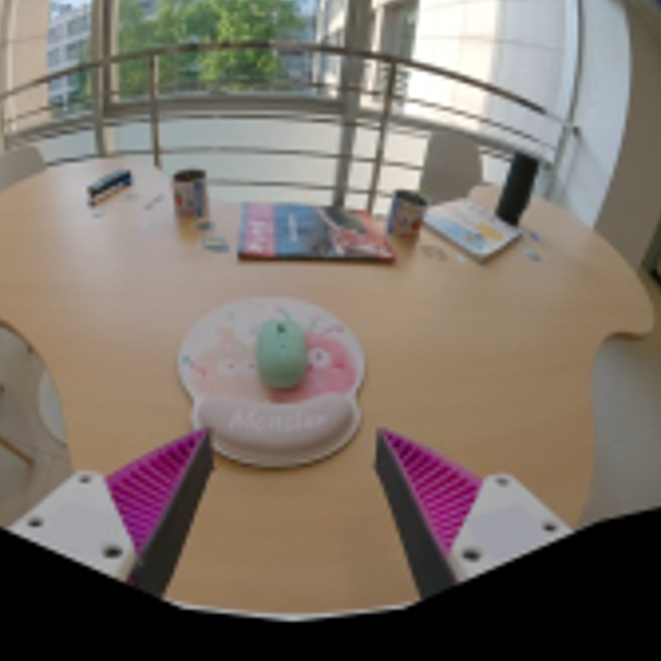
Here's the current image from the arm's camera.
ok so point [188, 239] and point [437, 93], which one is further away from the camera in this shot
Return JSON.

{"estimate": "point [437, 93]"}

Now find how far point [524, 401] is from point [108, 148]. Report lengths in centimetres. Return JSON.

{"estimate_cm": 237.1}

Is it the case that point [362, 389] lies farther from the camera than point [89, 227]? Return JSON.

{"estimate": false}

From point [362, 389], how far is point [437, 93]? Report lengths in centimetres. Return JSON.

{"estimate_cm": 198.4}

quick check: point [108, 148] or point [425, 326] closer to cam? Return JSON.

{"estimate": "point [425, 326]"}

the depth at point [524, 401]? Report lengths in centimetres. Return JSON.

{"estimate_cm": 42.9}

